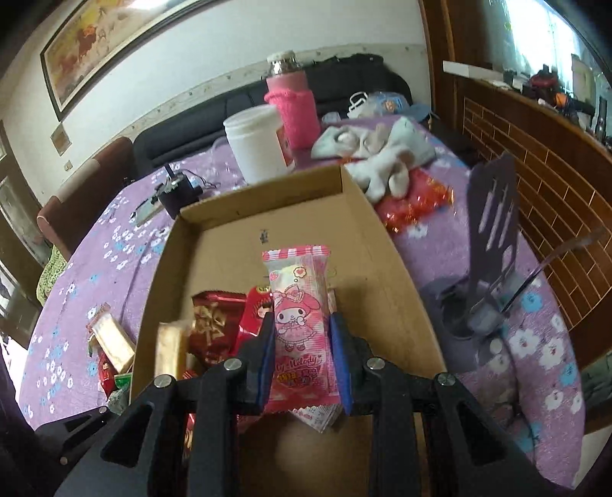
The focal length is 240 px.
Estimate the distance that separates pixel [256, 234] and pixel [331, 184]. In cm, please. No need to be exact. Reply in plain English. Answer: Going straight from pixel [256, 234] to pixel [331, 184] covers 10 centimetres.
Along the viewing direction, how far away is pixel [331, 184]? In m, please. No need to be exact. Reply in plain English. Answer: The estimated depth of pixel [331, 184] from the camera is 0.25 metres.
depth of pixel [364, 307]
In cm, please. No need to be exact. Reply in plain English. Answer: Along the camera's viewing axis, pixel [364, 307] is 17 centimetres out.
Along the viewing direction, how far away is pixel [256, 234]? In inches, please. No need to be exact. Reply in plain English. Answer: Pixel [256, 234] sits 10 inches from the camera.
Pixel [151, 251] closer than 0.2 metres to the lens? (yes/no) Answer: No
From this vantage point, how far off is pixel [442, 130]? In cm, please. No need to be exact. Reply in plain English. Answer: The estimated depth of pixel [442, 130] from the camera is 81 centimetres.
